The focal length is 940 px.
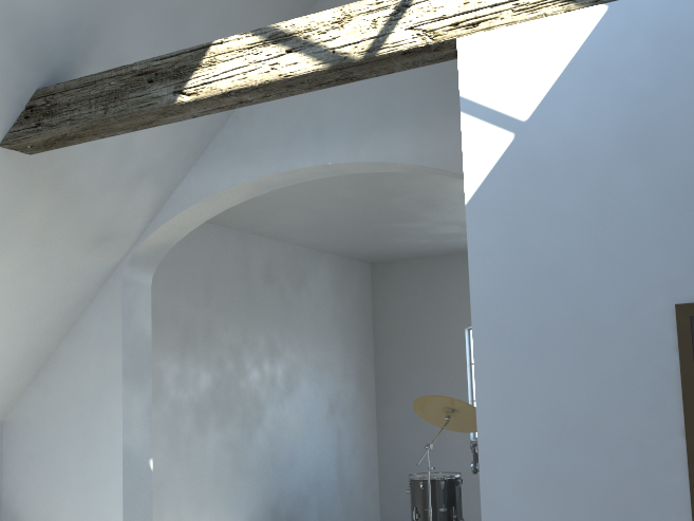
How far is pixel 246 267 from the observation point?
338 inches

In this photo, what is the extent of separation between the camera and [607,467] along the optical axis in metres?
2.89

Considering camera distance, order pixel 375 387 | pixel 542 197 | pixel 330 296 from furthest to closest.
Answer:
1. pixel 375 387
2. pixel 330 296
3. pixel 542 197

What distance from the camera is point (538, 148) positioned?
313 centimetres

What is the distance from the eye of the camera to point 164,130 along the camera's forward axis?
513cm

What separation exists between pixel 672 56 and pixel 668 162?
337mm

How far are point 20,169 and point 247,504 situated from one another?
14.6 feet

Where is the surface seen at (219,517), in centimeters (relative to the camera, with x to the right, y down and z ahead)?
(-108, 216, 784)

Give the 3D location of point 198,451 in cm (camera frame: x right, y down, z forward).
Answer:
(-123, 158, 769)

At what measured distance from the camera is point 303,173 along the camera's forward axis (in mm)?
5249

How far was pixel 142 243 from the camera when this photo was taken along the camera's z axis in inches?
222

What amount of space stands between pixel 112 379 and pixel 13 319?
2.20 ft

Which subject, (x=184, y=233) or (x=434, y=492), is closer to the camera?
(x=184, y=233)

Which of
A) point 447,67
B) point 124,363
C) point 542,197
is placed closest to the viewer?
point 542,197

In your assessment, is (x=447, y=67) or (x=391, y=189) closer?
(x=447, y=67)

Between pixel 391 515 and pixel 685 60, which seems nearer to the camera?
pixel 685 60

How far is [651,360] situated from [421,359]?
294 inches

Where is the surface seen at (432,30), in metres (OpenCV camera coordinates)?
(0.31, -0.83, 3.40)

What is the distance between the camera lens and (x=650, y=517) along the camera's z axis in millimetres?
2806

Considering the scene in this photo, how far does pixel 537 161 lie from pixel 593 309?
0.53 metres

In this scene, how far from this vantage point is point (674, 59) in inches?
116

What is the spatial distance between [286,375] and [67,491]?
3486 mm

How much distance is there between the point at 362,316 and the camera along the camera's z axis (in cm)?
1044
